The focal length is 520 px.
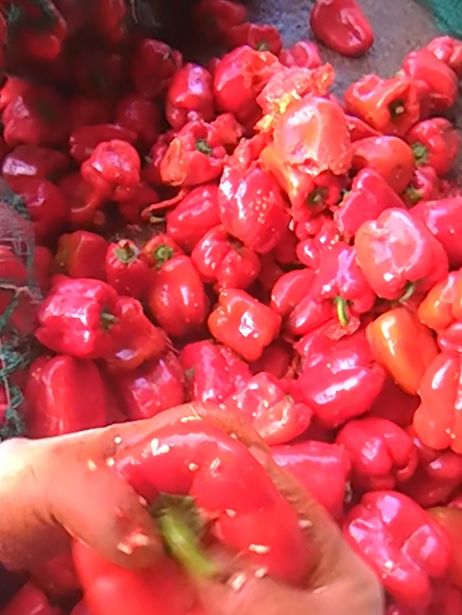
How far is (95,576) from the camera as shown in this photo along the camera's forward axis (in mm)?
241

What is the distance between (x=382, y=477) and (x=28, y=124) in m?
0.758

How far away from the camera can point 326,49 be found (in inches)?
43.02

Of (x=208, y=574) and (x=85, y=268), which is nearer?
(x=208, y=574)

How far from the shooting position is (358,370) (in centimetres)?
66.2

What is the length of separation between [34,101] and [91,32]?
0.147 meters

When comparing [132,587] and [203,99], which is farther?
[203,99]

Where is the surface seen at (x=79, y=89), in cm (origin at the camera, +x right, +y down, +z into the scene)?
(-25.6, -36.7, 87.5)

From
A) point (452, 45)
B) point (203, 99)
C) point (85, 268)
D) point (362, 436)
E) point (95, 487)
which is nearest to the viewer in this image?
point (95, 487)

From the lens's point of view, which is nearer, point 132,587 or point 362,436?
point 132,587

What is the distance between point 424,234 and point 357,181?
138 millimetres

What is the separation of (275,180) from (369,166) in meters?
0.137

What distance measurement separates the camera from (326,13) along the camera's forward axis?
3.459 feet

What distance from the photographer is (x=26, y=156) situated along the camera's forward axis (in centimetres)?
85.6

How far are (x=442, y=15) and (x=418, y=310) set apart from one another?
789 millimetres

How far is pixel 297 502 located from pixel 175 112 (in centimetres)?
71.4

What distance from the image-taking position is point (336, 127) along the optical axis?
2.359 feet

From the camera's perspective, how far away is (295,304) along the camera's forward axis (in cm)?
77.8

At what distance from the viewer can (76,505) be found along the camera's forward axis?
0.229 meters

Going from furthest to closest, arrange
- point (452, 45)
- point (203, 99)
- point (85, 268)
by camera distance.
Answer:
point (452, 45) > point (203, 99) > point (85, 268)

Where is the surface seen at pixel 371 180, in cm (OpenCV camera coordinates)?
(19.4, -17.6, 73.0)

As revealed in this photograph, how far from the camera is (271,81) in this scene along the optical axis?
84.5cm

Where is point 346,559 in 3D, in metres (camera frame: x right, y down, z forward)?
(0.058, 0.127, 0.266)
